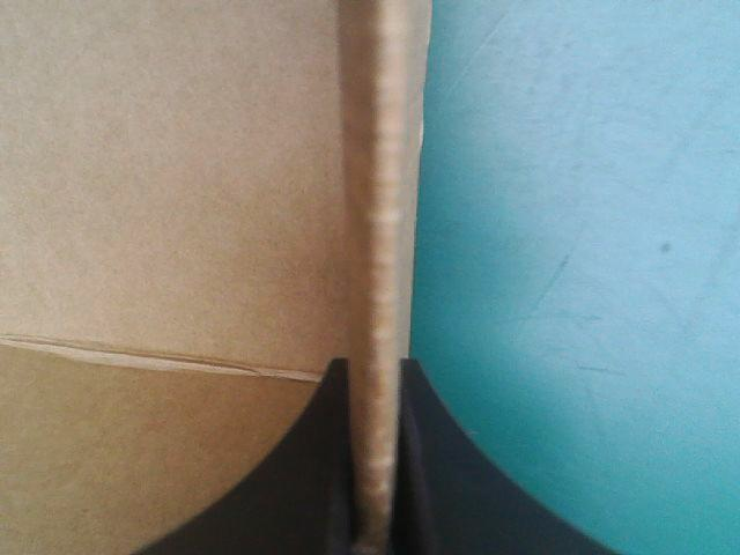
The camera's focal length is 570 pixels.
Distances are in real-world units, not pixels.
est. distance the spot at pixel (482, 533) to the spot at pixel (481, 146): 18.4 centimeters
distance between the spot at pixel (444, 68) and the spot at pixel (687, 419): 17.2 centimeters
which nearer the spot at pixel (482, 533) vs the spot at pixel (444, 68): the spot at pixel (482, 533)
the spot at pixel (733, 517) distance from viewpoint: 23.7 centimeters
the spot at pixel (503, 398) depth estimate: 24.5 centimeters
